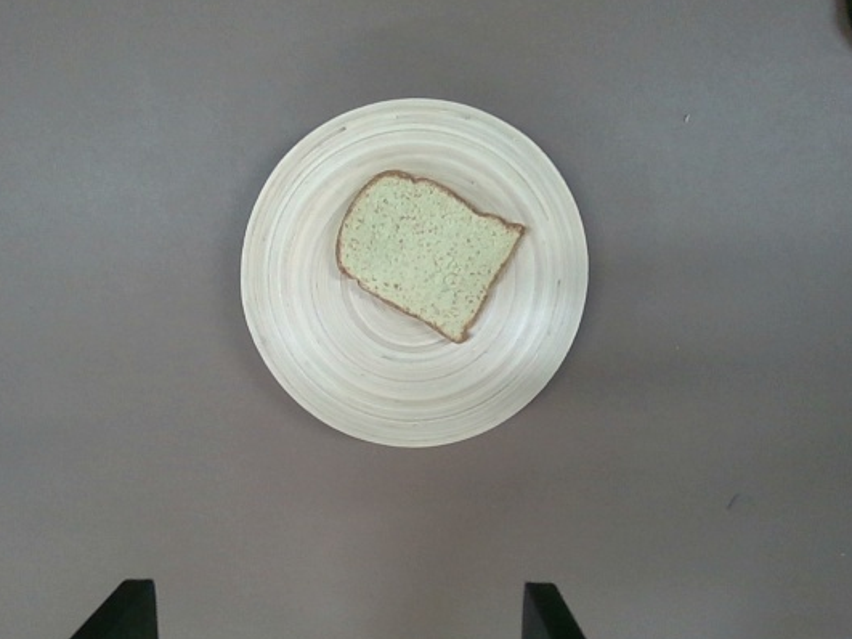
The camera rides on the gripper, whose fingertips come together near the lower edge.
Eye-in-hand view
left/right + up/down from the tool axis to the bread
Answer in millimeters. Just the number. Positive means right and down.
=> [52, -142]
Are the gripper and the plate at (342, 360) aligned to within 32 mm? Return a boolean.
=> False
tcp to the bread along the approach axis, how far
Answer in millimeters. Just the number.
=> 395
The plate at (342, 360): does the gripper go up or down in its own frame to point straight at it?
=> up
